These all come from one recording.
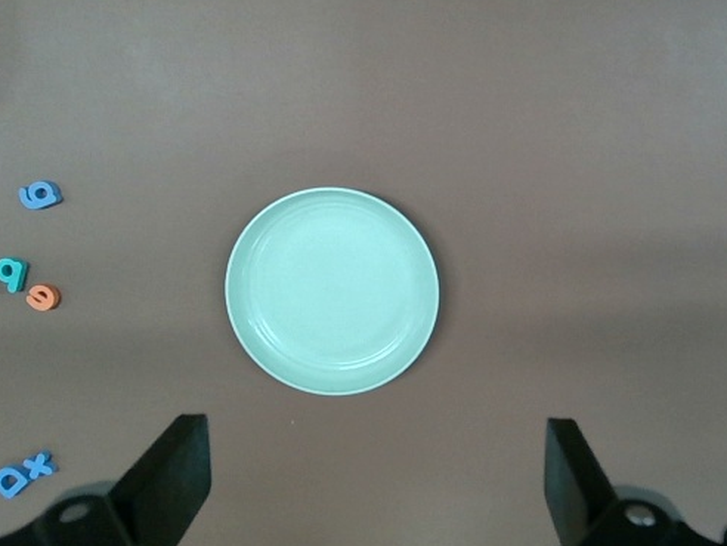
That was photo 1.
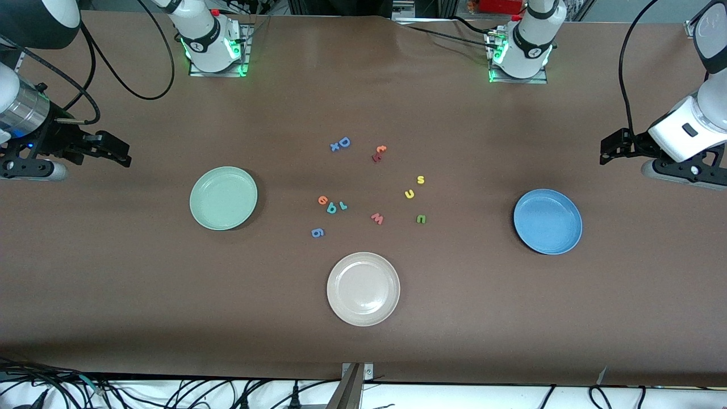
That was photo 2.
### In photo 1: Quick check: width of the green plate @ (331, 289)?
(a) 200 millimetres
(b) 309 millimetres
(a)

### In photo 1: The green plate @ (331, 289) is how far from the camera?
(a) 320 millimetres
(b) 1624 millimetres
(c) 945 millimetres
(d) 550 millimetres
(d)

